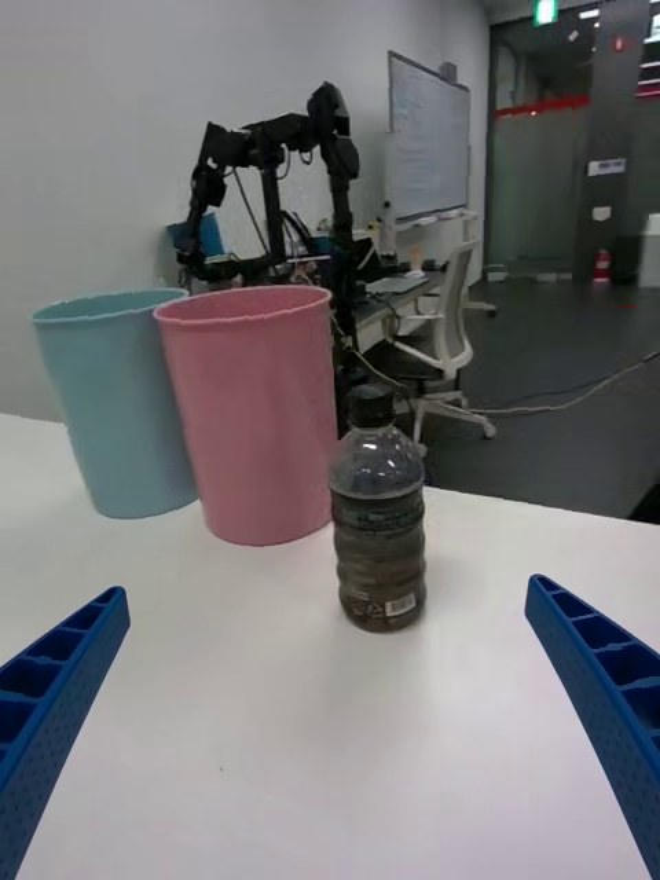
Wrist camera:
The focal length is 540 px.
The bottle at (376, 512) sits 0.361 metres from the camera.
The pink bin at (255, 406) sits 0.460 metres from the camera.
The real width of the bottle at (376, 512) is roughly 0.065 metres.
The longest visible dimension of the bottle at (376, 512) is 0.185 metres.
